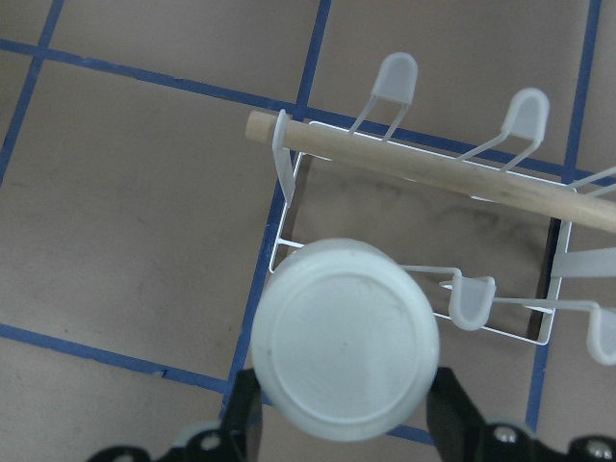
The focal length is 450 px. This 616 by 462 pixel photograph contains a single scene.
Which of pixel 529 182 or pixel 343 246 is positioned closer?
pixel 343 246

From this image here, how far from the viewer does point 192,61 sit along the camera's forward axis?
0.396 metres

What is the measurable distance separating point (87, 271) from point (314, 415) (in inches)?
11.72

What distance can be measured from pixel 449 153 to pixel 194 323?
0.258 metres

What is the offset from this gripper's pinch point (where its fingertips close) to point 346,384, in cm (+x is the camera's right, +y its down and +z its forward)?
(0.0, -0.9, -1.7)

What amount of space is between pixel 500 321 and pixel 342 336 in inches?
10.60

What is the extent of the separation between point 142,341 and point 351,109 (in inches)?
10.33

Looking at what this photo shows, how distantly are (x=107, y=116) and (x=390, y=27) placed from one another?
0.859 feet

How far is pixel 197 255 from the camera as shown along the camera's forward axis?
14.73 inches

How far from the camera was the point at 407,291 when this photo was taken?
14.3 centimetres

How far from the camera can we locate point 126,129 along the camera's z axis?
38.8 cm

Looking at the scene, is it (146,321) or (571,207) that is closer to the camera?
(571,207)

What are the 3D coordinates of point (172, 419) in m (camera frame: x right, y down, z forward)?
(-0.110, 0.151, 0.358)

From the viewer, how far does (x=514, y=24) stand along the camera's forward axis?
400 mm

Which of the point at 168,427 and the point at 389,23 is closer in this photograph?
the point at 168,427

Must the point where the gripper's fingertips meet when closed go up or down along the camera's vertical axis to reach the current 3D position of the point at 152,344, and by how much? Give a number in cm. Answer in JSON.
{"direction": "down", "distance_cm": 3.5}

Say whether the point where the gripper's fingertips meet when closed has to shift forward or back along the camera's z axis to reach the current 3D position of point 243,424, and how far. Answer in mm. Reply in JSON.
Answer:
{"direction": "back", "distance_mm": 41}

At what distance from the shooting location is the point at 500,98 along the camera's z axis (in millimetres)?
391

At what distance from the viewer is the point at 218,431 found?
0.114m

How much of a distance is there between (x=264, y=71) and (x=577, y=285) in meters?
0.322

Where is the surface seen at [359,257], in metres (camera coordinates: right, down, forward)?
(0.016, 0.008, 0.143)

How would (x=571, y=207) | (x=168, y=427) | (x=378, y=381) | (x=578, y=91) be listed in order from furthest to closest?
(x=578, y=91) > (x=168, y=427) > (x=571, y=207) > (x=378, y=381)

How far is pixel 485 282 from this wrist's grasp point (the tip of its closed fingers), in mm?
99

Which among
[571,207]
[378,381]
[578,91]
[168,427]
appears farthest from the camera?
[578,91]

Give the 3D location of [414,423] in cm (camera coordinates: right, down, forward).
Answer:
(8.3, 15.4, 35.7)

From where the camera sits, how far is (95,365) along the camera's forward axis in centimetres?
36.4

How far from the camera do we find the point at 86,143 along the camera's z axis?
0.387m
